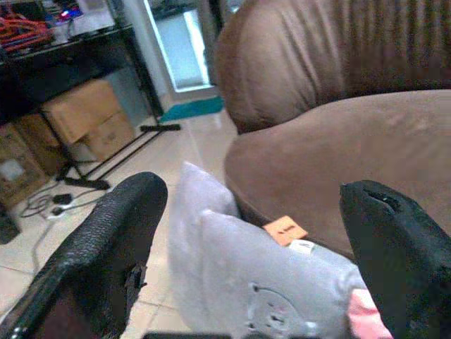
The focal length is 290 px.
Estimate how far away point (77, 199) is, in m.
1.42
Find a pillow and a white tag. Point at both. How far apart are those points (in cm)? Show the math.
Pillow: at (273, 289), depth ≈ 36.0 cm
White tag: at (303, 246), depth ≈ 38.0 cm
Gap in the image plane ≈ 6.5 cm
Depth gap = 38.0 − 36.0 = 2.0 cm
Total distance = √(gap in the image plane² + depth gap²) = √(6.5² + 2.0²) = 6.8 cm
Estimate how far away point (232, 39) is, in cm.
65.9
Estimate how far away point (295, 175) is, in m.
0.49
